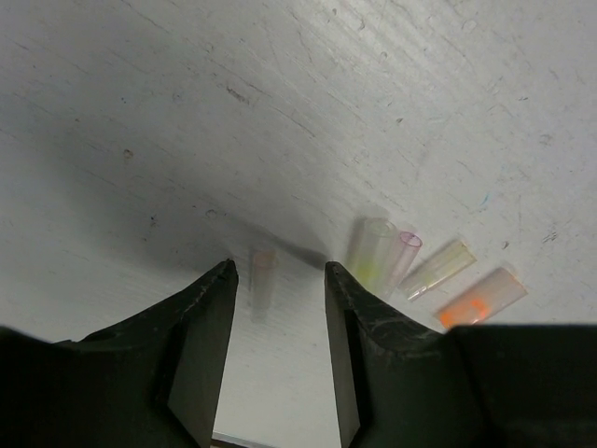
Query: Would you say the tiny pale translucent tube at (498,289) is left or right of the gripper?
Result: right
